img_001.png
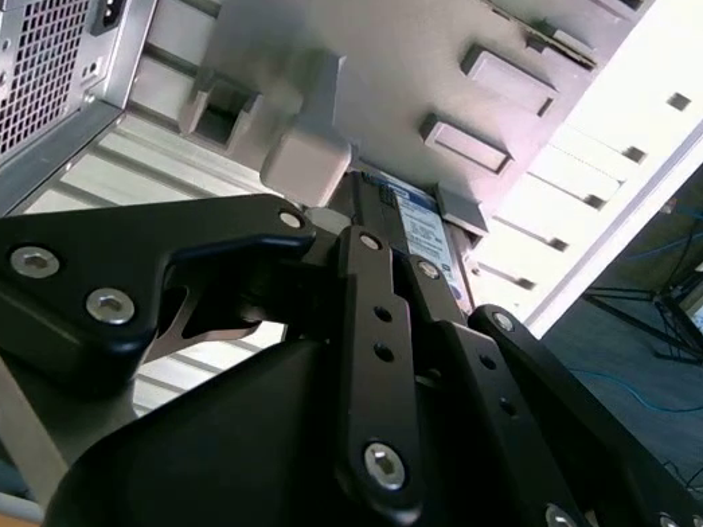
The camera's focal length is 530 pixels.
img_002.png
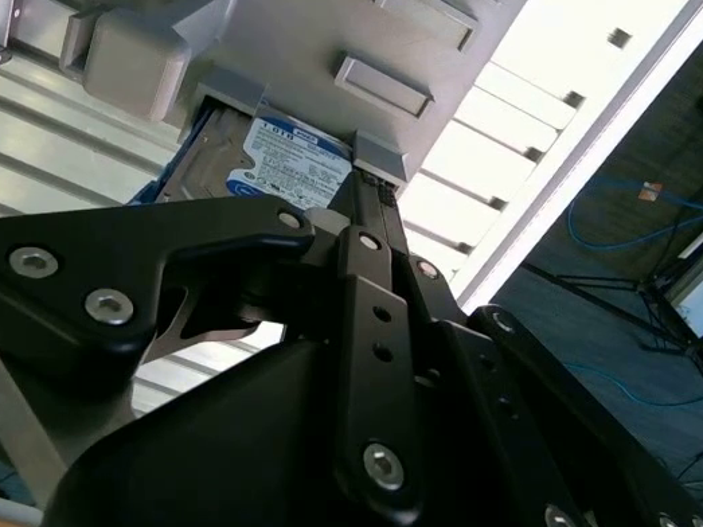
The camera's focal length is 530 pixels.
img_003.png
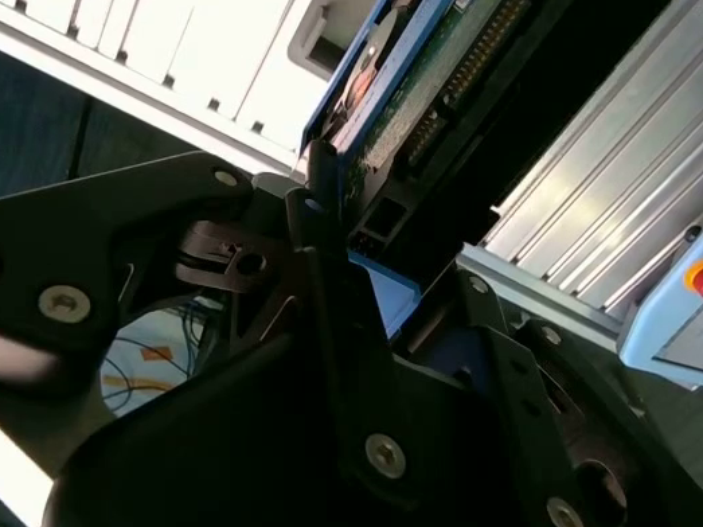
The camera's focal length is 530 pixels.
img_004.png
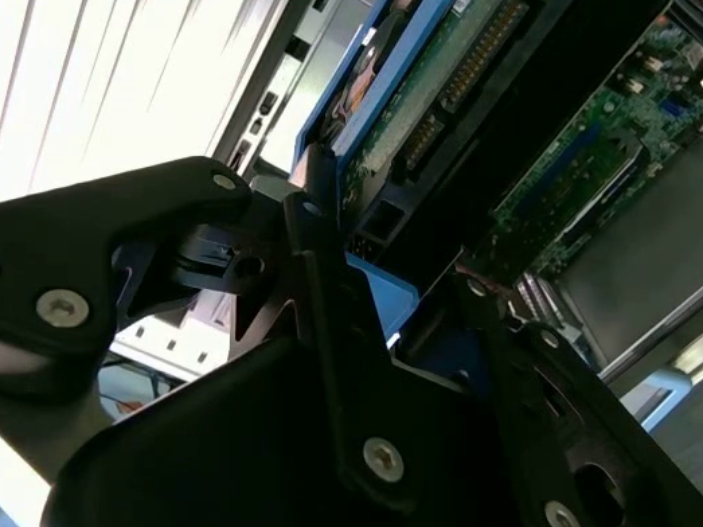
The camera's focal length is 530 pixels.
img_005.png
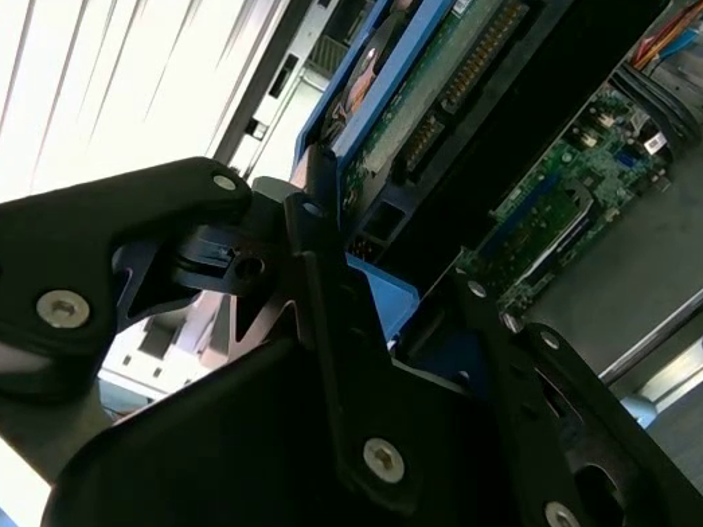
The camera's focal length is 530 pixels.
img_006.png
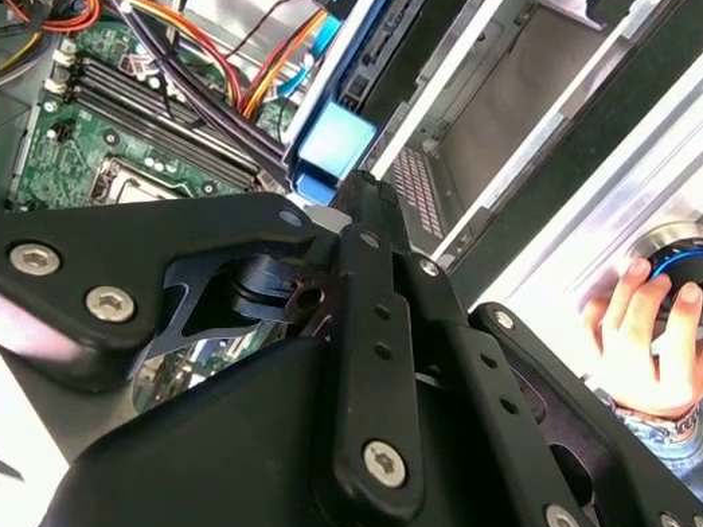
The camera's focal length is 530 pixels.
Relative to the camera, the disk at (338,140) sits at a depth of 210 mm.
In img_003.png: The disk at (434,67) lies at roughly 119 mm from the camera.
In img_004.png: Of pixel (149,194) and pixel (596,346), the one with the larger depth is pixel (596,346).
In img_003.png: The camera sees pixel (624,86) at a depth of 430 mm.
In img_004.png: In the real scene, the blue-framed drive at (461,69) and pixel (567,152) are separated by 398 mm, point to point.
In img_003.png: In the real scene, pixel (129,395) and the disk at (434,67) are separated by 1699 mm, point to point.
